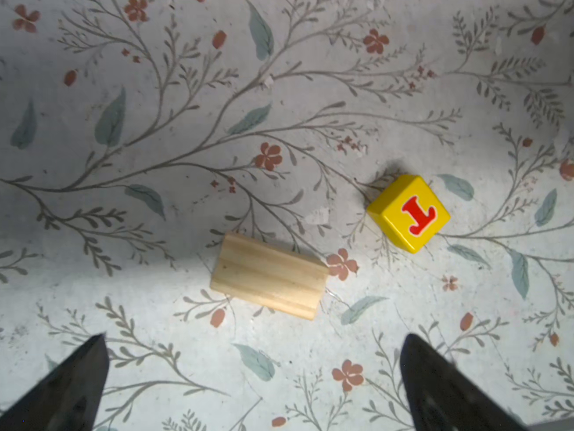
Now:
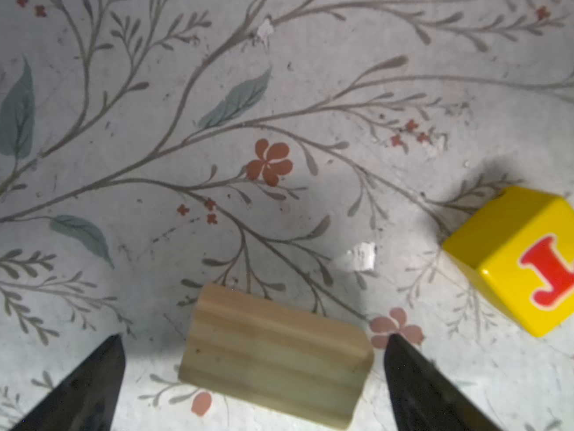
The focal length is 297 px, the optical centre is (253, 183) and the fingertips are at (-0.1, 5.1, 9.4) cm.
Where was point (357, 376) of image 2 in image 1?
[319, 282]
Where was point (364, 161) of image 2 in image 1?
[322, 158]
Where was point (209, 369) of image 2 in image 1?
[230, 279]
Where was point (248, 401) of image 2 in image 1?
[253, 304]
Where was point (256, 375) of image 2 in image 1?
[259, 282]
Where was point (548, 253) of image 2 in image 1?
[415, 205]
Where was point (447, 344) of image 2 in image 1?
[371, 272]
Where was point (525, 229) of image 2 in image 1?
[403, 192]
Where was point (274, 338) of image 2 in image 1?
[271, 259]
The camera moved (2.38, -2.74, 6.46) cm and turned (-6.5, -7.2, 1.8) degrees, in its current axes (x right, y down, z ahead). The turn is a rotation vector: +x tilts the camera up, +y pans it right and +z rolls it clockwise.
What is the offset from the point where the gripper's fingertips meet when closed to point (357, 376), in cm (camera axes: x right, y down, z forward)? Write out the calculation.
In image 1: (319, 282)
Lens distortion: small
Without the rotation = (319, 282) rotated by (6.5, 7.2, -1.8) degrees = (359, 246)
Parallax in y = 246 - 376 = -130 px
Pixels from centre = 246 - 183 = 63 px
Depth = (focal length · move down - pixels from centre · move ahead) / parallax = (297 · (-2.74) - 63 · 6.46) / (-130) = (-813.78 - 406.98) / (-130) = -1220.76 / (-130) = 9.4 cm
Right of the camera ≈ 3.3 cm
Down from the camera ≈ 5.7 cm
From the fingertips = (right, down, depth) - fingertips = (3.3, 5.7, 9.4) - (-0.1, 5.1, 9.4) = (3.4, 0.6, 0.0) cm
Between the fingers? maybe
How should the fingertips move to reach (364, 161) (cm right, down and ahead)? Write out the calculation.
In image 1: (322, 158)
Lens distortion: small
Without the rotation = (322, 158) rotated by (6.5, 7.2, -1.8) degrees = (363, 119)
Parallax in y = 119 - 161 = -42 px
Pixels from centre = 119 - 183 = -64 px
Depth = (focal length · move down - pixels from centre · move ahead) / parallax = (297 · (-2.74) - (-64) · 6.46) / (-42) = (-813.78 - (-413.44)) / (-42) = -400.34 / (-42) = 9.5 cm
Right of the camera = (x - centre x) · depth / focal length = (364 - 253) · 9.5 / 297 = 3.6 cm
Down from the camera = (y - centre y) · depth / focal length = (161 - 183) · 9.5 / 297 = -0.7 cm
From the fingertips = (right, down, depth) - fingertips = (3.6, -0.7, 9.5) - (-0.1, 5.1, 9.4) = (3.7, -5.8, 0.1) cm
Between the fingers? no
